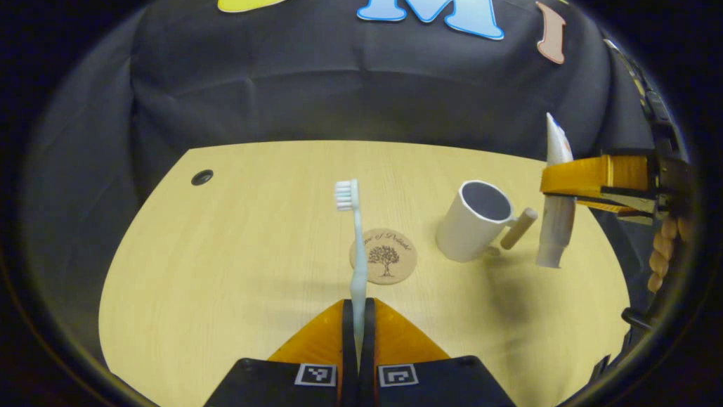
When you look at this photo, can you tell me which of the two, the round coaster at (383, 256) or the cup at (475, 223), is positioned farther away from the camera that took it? round coaster
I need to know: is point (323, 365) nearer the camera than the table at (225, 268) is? Yes
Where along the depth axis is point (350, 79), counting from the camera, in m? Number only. 0.485
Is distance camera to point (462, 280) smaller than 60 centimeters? Yes
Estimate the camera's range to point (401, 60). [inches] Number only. 17.4
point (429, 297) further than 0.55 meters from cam No
